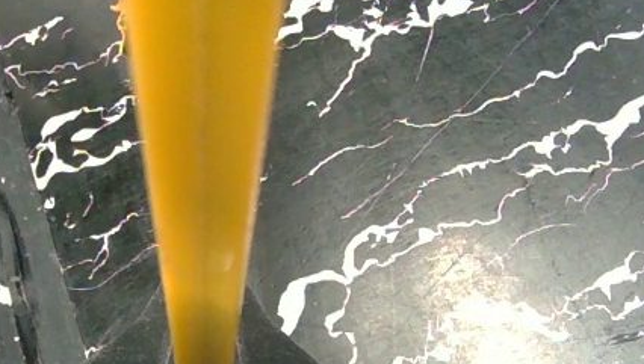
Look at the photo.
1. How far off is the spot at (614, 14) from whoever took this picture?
Somewhere near 0.34 m.
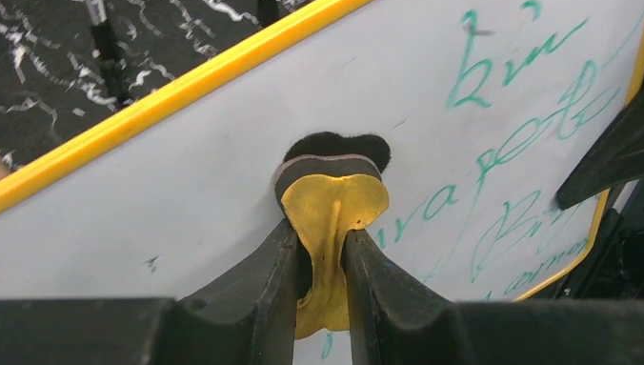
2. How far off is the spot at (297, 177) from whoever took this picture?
Somewhere near 0.12 m.
